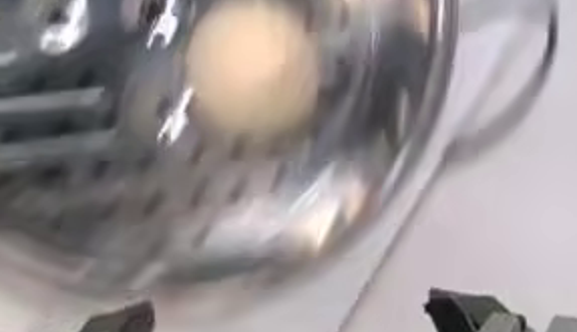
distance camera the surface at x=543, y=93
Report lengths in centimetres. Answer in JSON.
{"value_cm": 61.9}
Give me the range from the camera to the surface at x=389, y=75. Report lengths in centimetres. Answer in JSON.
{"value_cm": 34.2}
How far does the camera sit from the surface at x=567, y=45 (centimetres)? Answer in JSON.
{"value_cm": 62.8}
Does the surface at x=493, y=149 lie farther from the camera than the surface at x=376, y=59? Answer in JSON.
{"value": true}
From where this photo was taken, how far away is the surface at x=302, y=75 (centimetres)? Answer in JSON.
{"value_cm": 35.5}
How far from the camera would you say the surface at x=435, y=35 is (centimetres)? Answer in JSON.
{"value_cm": 33.2}
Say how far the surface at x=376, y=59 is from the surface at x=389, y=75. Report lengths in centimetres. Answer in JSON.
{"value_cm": 1.2}
